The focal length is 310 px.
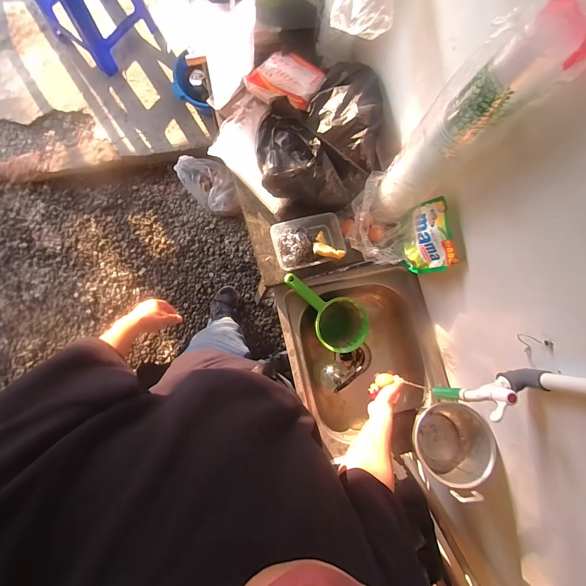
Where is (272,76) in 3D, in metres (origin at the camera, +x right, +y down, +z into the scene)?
(-0.050, -0.532, 0.760)

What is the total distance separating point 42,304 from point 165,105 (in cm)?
108.1

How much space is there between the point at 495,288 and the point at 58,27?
6.857ft

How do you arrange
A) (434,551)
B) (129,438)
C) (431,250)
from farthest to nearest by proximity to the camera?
(434,551) → (431,250) → (129,438)

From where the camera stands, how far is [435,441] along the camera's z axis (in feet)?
2.579

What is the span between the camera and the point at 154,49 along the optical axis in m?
1.424

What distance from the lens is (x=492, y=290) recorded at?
0.585 m

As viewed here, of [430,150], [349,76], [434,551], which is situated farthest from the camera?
[434,551]

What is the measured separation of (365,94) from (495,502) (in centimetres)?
104.6

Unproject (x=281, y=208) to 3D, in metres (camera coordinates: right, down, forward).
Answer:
(-0.030, -0.218, 0.792)

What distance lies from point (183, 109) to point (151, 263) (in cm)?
74.5

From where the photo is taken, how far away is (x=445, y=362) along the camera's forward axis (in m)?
0.809

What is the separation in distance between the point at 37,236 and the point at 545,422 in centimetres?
190.4

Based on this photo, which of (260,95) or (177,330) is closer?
(260,95)

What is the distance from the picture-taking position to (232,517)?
0.218 meters

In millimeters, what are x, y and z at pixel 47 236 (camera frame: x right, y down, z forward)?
(-1134, -263, 1430)

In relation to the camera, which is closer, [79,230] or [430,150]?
[430,150]

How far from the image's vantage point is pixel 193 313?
1459 millimetres

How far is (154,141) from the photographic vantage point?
1.440 meters

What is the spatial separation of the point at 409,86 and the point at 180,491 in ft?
2.766

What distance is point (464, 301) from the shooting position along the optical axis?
0.683 m

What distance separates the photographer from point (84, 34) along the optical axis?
1310 mm

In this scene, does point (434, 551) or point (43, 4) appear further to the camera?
point (43, 4)
